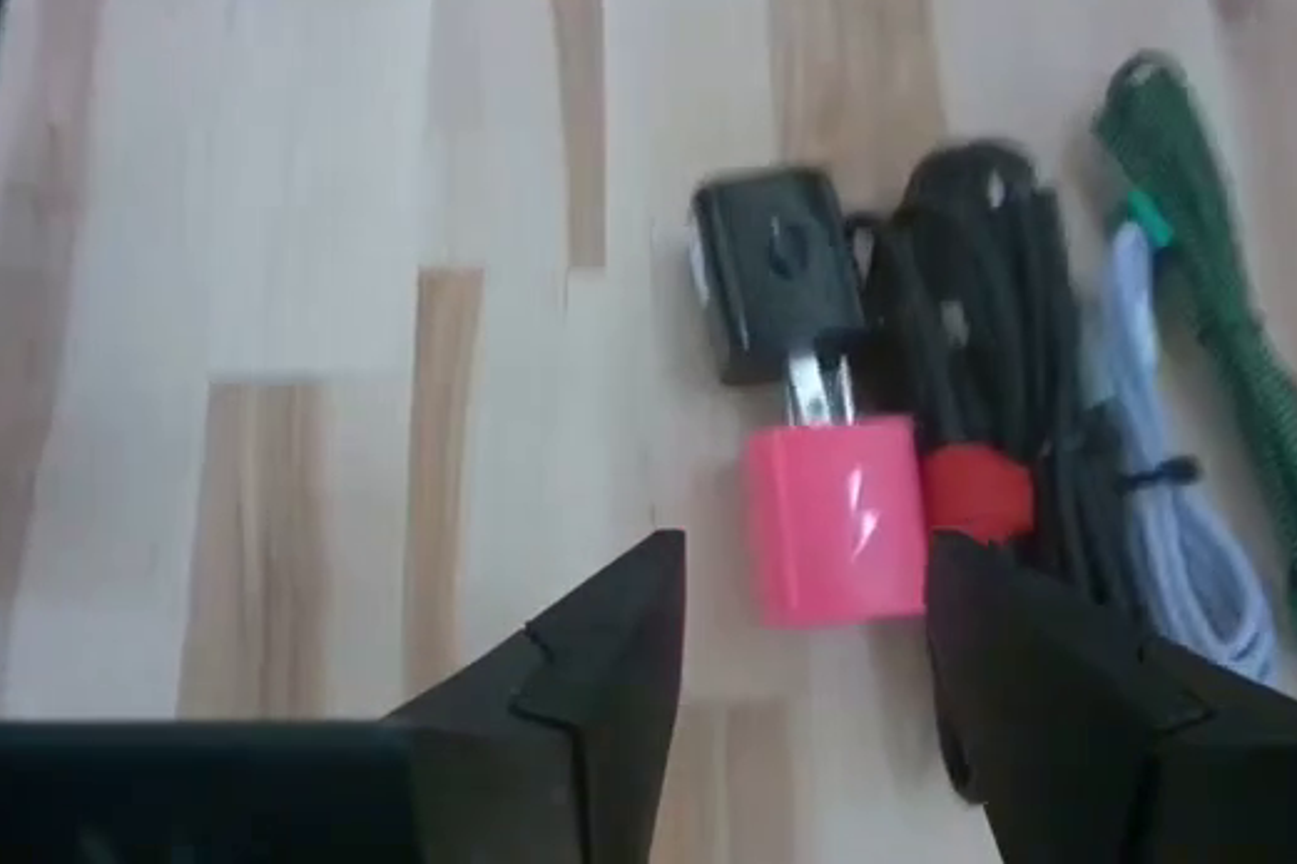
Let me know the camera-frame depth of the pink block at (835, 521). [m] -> 0.154 m
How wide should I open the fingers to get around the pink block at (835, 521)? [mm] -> 34 mm
